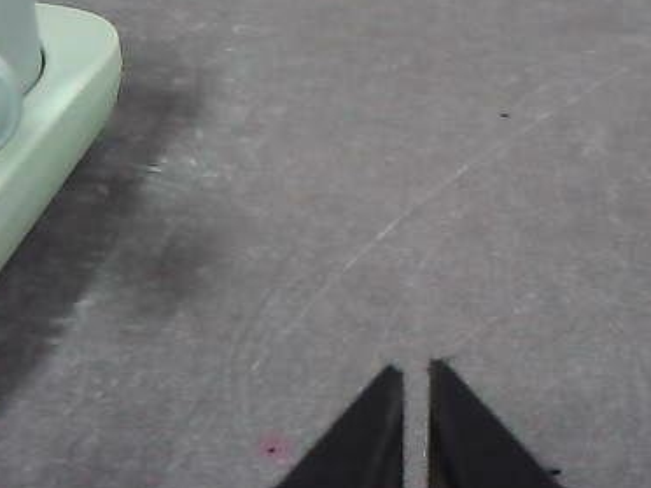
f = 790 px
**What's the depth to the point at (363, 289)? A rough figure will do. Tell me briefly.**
It's 32 centimeters away.

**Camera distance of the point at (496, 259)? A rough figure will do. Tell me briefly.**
About 33 centimeters from the camera.

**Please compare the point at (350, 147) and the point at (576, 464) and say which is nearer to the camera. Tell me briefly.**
The point at (576, 464) is closer.

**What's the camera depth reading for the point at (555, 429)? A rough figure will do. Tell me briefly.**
Its depth is about 26 centimeters.

